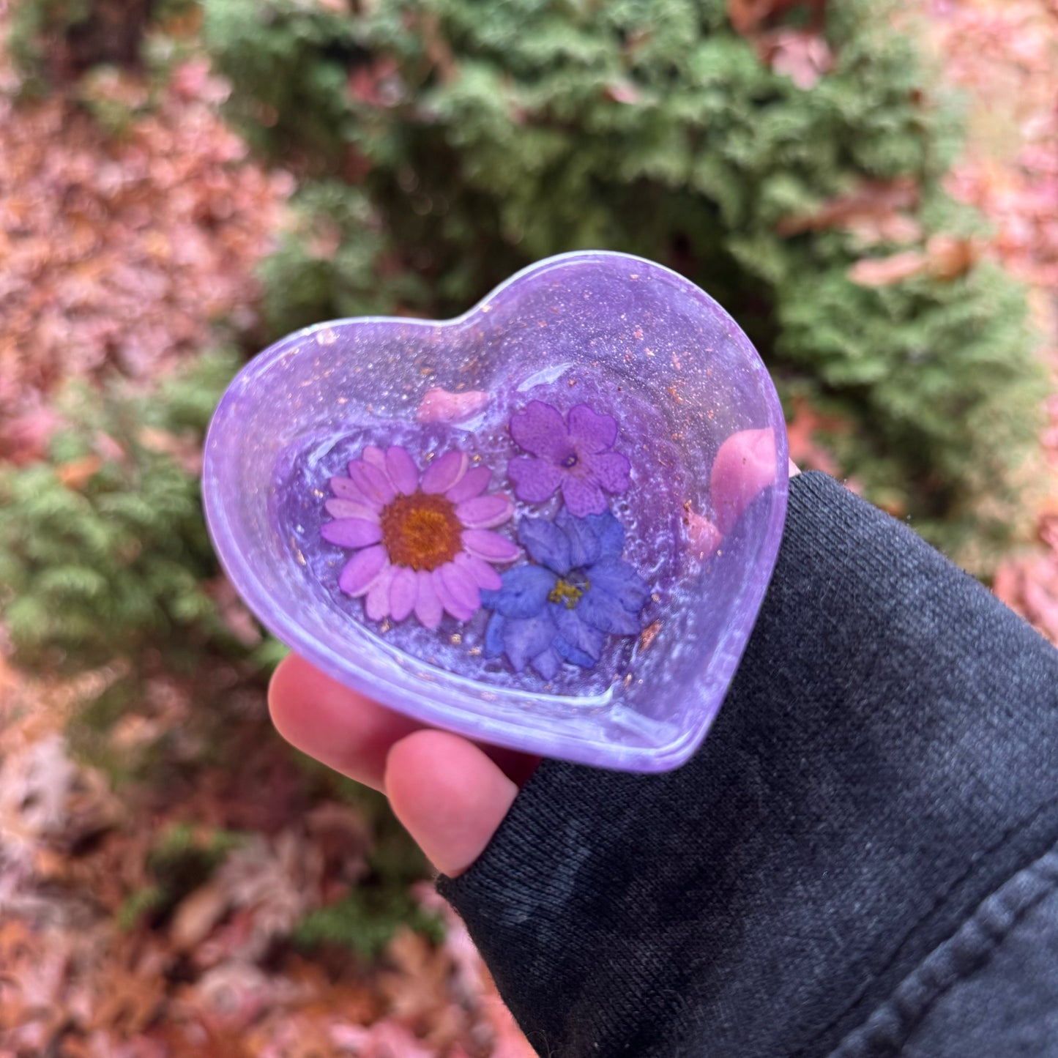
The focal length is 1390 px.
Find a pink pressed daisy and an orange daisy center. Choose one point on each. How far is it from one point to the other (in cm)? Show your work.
Pink pressed daisy: at (418, 534), depth: about 23.5 cm
Orange daisy center: at (421, 531), depth: about 23.5 cm
Difference in the image plane: about 0.1 cm
Depth difference = 23.5 - 23.5 = 0.0 cm
Total distance = sqrt(difference in the image plane^2 + depth difference^2) = sqrt(0.1^2 + 0.0^2) = 0.1 cm
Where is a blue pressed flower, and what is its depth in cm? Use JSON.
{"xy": [564, 594], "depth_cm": 23.3}
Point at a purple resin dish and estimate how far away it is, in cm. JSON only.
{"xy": [515, 506], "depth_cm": 23.7}
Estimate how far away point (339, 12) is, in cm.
26.7
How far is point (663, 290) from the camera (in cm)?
21.7
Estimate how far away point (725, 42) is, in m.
0.26
